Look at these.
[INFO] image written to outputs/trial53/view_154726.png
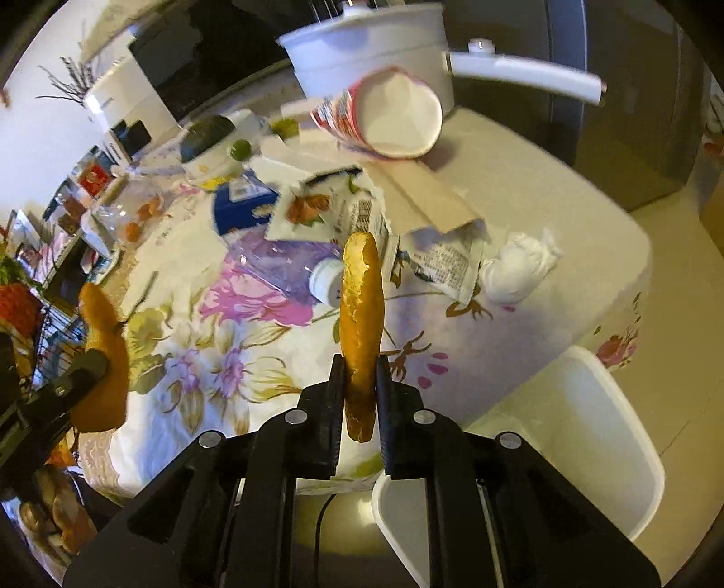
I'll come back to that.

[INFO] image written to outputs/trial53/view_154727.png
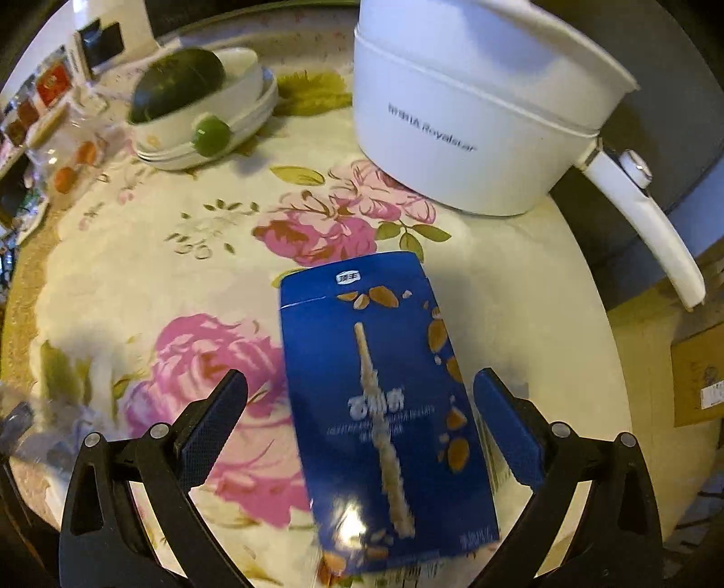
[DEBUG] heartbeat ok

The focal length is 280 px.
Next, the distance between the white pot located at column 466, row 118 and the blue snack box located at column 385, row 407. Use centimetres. My estimate is 16.2 cm.
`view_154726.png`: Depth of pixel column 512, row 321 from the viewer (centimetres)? 16.6 cm.
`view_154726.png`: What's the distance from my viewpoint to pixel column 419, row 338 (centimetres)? Depth: 17.9 cm.
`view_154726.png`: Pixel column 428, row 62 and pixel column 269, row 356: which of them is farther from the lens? pixel column 428, row 62
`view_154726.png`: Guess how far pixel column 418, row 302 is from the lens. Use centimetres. The depth is 19.3 cm.
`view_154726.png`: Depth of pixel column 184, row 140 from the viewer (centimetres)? I'd say 33.7 cm.
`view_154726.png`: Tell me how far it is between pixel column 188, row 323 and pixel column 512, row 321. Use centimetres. ~29.8 cm
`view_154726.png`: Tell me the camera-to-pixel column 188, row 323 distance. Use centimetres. About 25.5 cm.
